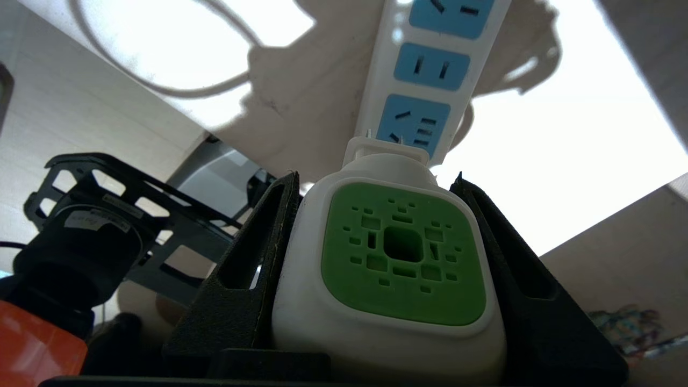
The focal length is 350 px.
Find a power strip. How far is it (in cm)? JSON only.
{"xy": [438, 33], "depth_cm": 15.5}
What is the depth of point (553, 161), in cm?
22.7
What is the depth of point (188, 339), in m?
0.073
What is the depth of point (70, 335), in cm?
29.6
